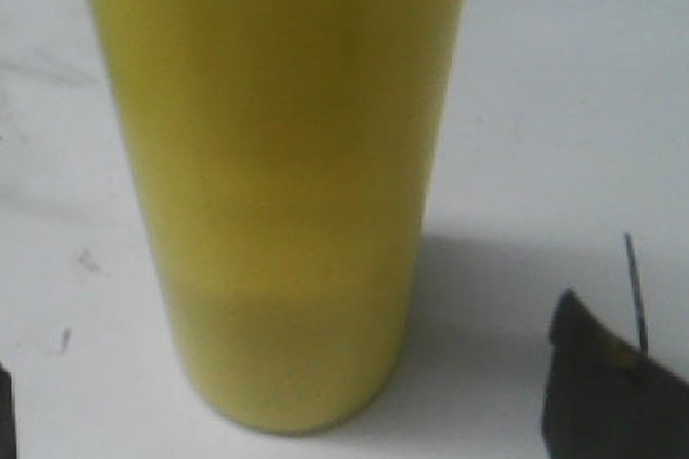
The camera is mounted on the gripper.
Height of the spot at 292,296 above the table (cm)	6
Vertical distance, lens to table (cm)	20
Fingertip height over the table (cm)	9
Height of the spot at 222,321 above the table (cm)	5
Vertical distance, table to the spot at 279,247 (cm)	8
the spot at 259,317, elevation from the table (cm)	5
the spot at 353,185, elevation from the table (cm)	9
